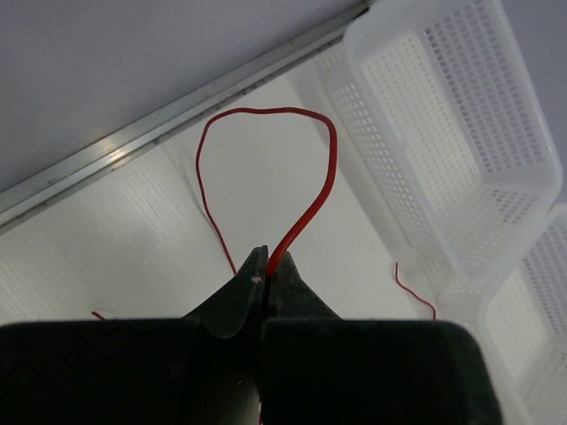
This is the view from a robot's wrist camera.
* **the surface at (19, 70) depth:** 0.178 m.
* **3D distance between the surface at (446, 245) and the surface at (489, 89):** 0.258 m.
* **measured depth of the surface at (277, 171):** 0.418 m.
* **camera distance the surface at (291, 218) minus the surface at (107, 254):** 0.088 m.
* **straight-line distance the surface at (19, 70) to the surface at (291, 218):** 0.299 m.
